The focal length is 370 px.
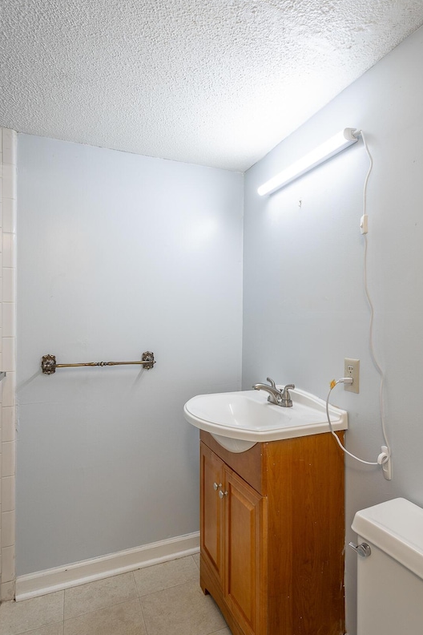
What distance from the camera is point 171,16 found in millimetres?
1114

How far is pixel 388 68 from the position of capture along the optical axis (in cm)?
123

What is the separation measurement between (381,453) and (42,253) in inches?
68.7

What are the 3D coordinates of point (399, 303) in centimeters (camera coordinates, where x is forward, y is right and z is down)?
(116, 61, -4)

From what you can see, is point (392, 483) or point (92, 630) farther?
point (92, 630)

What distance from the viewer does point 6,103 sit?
1.59 m

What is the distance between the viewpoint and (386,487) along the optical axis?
3.92 feet

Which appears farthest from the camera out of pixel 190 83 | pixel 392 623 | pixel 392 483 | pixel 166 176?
pixel 166 176

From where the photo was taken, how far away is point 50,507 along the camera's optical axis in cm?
188

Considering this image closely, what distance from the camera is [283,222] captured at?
1.83 meters

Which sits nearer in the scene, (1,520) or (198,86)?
(198,86)

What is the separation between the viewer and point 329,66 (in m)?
1.31

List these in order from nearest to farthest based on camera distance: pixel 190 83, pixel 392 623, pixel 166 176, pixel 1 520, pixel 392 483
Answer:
pixel 392 623, pixel 392 483, pixel 190 83, pixel 1 520, pixel 166 176

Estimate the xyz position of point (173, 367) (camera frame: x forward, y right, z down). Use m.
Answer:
(2.12, -0.21, 0.29)

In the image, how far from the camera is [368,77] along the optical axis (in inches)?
51.6

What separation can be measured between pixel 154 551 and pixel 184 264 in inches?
63.3

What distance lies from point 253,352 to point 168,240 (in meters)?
0.80

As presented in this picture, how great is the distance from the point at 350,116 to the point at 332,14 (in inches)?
14.7

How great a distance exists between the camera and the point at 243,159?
6.91 ft

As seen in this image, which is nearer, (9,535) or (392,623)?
(392,623)

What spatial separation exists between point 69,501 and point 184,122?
194 cm

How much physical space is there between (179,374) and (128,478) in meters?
0.62

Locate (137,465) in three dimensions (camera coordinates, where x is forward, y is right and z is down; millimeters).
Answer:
(2032, -403, 812)
